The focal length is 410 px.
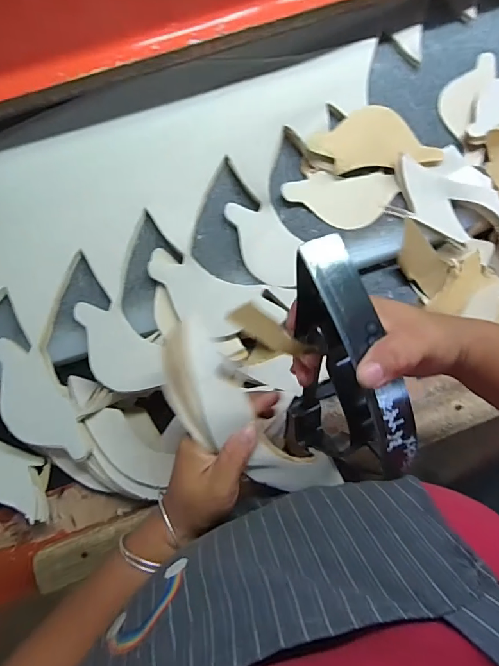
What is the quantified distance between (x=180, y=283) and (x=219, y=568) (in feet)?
1.028

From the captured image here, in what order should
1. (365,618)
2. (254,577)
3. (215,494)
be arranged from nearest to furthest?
(365,618)
(254,577)
(215,494)

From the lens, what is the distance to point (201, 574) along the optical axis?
254 mm

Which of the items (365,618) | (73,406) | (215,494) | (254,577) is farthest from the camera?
(73,406)

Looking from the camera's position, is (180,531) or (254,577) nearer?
(254,577)

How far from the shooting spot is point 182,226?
50.1 cm

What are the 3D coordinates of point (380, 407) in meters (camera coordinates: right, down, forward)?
(0.086, 0.049, 0.271)

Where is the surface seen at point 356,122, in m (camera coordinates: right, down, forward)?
(0.133, -0.263, 0.517)

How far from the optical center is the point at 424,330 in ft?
0.896

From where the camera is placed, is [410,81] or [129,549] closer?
[129,549]

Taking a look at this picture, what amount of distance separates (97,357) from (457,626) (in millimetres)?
399

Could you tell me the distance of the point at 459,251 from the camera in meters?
0.509

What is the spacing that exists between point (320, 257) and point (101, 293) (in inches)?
12.57

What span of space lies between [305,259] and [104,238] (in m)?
0.320

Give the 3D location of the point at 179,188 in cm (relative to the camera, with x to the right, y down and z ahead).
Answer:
(-8.7, -18.0, 51.5)

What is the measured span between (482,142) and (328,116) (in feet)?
0.632

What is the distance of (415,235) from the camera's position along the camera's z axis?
492 millimetres

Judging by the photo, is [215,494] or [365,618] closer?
[365,618]

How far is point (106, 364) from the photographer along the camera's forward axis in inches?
18.21

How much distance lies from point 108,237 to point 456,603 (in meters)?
0.475

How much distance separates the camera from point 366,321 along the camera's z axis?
10.73 inches

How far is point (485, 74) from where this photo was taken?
55.0 centimetres

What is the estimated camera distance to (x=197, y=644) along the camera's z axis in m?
0.208
